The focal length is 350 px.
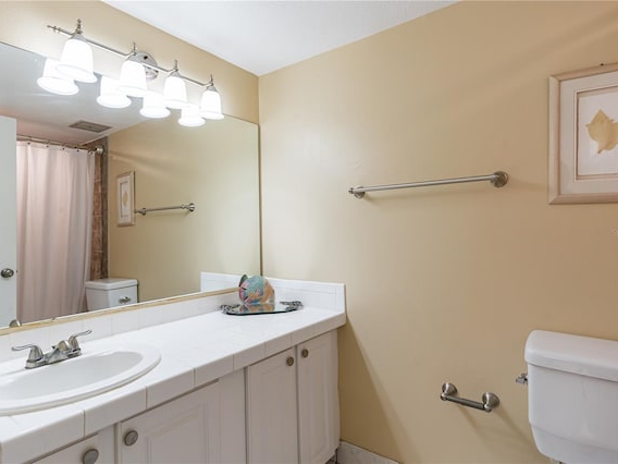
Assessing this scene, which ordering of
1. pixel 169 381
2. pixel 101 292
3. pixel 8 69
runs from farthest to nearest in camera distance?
pixel 101 292 > pixel 8 69 > pixel 169 381

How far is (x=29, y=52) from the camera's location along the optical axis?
126cm

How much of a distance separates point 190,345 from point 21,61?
1.20 m

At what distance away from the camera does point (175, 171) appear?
1.81m

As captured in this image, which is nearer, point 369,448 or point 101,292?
point 101,292

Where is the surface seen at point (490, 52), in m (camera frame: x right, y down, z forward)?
(0.73, -0.72, 1.44)

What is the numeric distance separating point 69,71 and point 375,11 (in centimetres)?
127

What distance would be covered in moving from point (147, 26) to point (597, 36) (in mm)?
1798

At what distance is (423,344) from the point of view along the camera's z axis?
1.59 meters

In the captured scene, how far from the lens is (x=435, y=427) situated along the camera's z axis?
157 centimetres

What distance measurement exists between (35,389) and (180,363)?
0.43 metres

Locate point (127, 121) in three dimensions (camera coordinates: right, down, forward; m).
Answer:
(-0.82, -0.50, 1.58)

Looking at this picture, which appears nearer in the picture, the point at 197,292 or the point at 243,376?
the point at 243,376

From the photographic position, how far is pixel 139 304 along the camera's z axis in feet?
5.14

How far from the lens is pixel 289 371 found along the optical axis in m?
1.52

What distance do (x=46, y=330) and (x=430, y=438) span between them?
163 cm

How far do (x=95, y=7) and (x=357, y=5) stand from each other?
3.57ft

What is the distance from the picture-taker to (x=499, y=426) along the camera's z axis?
141cm

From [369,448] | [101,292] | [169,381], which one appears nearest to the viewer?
[169,381]

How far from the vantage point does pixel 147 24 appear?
1.61 m

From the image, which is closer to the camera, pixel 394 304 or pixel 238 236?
pixel 394 304

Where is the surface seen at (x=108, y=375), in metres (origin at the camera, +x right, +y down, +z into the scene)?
(-0.70, 0.50, 1.22)

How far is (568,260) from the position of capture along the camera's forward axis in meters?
1.29
